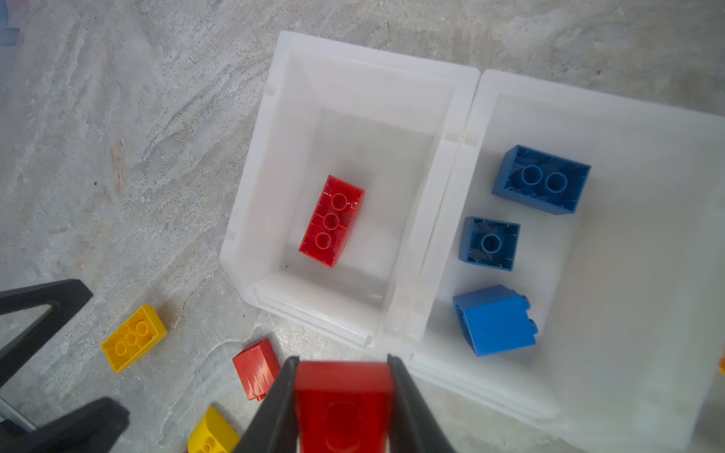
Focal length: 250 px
For the red lego at (341,199), the width is 3.2 cm.
The longest visible dimension of the red lego at (341,199) is 6.4 cm.
The vector from the blue brick at (489,238) to the blue lego at (540,180) has a length of 4.9 cm.
